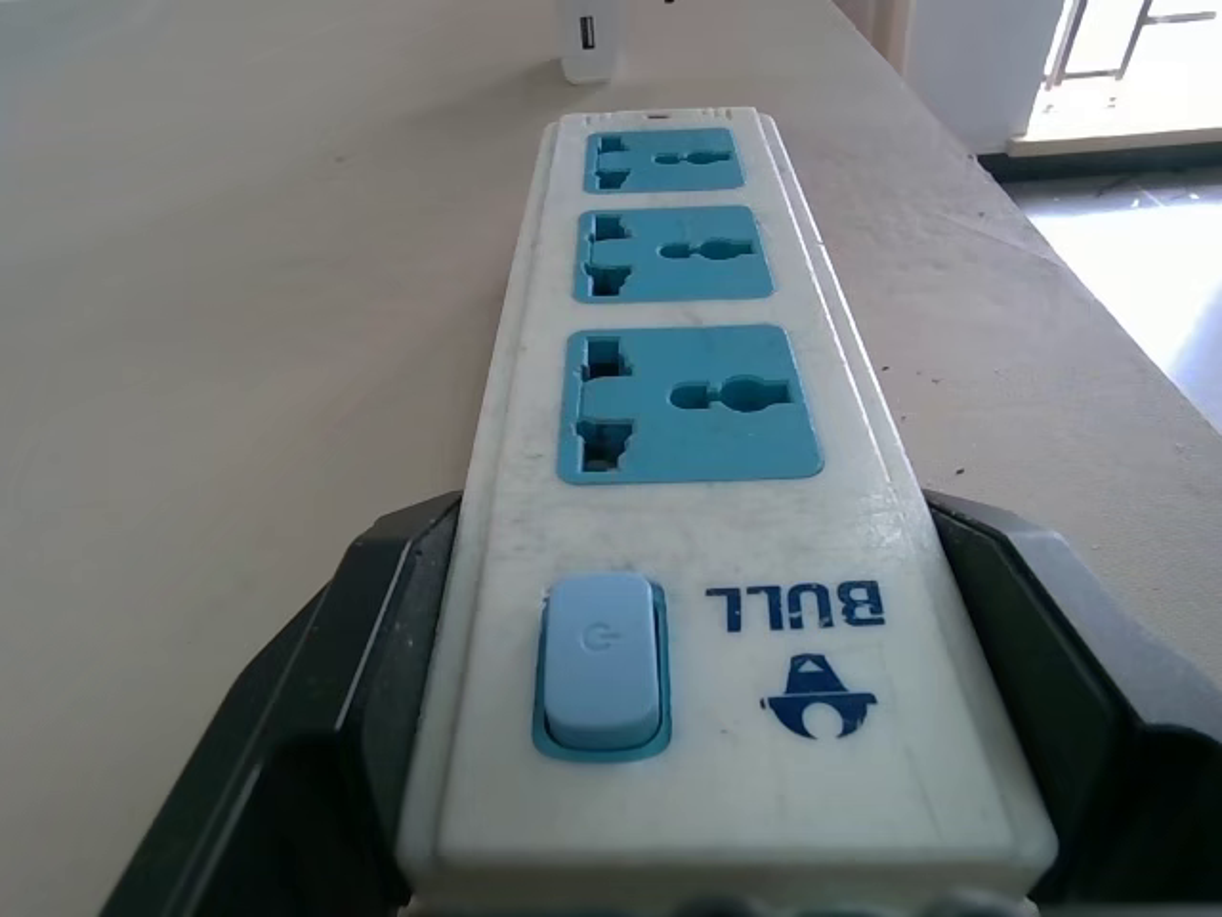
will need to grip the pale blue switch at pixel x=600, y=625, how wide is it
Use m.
0.011
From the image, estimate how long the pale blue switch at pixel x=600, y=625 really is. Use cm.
1.7
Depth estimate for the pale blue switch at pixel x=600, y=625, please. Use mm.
73
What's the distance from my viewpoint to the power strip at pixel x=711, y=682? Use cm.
7.2
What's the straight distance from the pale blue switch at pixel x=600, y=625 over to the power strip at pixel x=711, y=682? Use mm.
12
